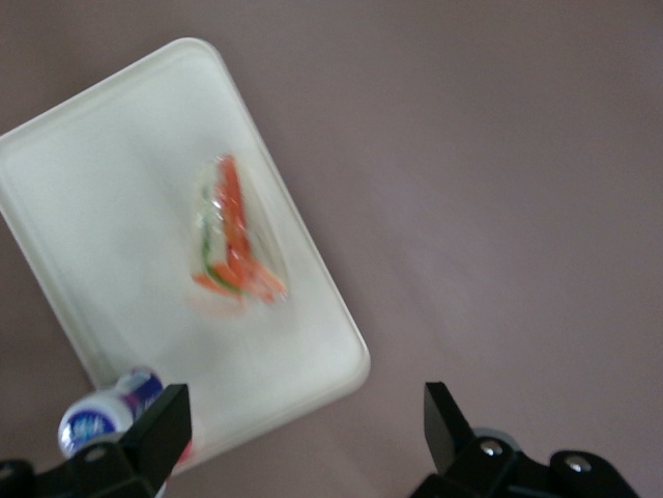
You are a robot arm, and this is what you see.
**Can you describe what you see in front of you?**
A white tray with rounded corners lies at an angle on a plain brownish surface, with a wrapped sandwich on it. A white and blue item with a bit of red near it sits at the tray's lower end, partly hidden by one of my black gripper fingers. The right side of the surface is empty apart from my other finger at the bottom edge.

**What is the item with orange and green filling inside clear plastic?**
It looks like a wrapped sandwich.

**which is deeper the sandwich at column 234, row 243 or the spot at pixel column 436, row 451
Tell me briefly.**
The sandwich at column 234, row 243, by depth.

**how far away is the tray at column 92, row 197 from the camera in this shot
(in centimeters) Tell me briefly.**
That's 39.8 centimetres.

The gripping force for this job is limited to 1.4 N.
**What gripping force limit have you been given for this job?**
1.4 N

